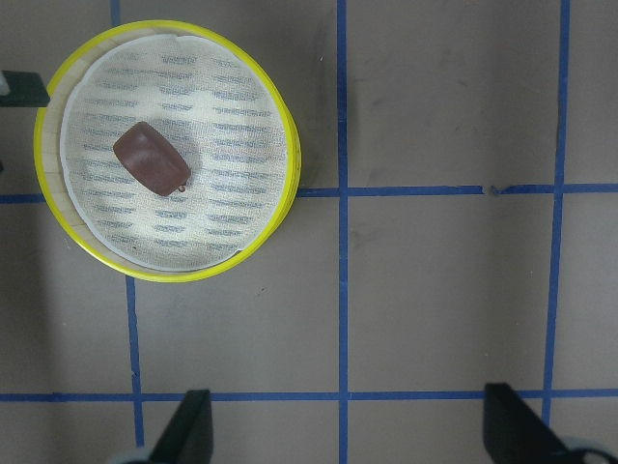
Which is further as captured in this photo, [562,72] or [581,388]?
[581,388]

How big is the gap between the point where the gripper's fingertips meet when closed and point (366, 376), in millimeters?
384

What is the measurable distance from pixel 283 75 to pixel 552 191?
322mm

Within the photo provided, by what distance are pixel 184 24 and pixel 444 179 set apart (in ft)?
0.994

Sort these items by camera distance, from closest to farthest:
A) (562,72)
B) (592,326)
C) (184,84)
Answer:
(184,84) → (562,72) → (592,326)

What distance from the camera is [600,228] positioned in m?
0.498

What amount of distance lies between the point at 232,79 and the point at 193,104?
0.042 m

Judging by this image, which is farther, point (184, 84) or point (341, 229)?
point (341, 229)

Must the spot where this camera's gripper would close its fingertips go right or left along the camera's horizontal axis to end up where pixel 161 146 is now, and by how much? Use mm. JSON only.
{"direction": "left", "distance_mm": 140}

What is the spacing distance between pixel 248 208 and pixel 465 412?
35.6 cm

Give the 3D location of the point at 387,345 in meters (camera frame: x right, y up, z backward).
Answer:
(0.085, -0.135, -0.518)

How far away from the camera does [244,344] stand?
521 mm

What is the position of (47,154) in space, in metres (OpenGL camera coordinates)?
(-0.240, 0.067, -0.400)

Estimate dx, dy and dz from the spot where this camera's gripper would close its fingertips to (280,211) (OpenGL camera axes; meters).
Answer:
(-0.040, 0.075, -0.219)

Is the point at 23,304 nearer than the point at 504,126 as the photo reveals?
No

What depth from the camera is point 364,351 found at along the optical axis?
520mm

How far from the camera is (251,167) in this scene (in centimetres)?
40.7

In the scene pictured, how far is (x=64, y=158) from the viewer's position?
0.409 metres

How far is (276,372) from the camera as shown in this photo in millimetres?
524

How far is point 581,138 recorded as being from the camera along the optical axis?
1.593ft

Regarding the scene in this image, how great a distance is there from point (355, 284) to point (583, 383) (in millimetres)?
293

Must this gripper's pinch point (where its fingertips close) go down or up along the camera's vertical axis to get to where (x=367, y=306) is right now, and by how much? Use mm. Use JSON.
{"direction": "down", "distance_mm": 29}

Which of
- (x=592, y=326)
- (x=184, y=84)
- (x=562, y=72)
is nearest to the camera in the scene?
(x=184, y=84)

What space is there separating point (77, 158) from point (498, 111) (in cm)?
42.8

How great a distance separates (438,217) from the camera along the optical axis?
0.499 meters

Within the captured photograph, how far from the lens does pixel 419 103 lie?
19.04 inches

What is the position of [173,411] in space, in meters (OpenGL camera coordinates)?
(-0.169, -0.218, -0.532)
